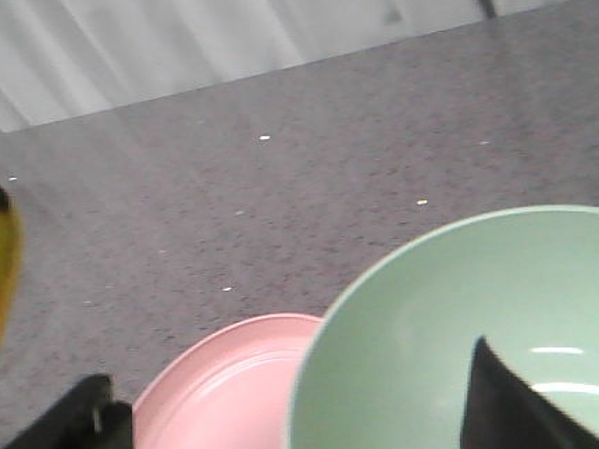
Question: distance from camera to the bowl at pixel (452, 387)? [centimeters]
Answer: 36.7

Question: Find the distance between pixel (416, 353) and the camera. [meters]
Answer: 0.366

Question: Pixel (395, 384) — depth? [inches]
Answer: 14.2

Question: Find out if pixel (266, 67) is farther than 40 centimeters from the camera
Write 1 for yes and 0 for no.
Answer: 1

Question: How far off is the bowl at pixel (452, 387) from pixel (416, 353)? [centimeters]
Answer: 2.6

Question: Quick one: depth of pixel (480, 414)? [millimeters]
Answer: 106

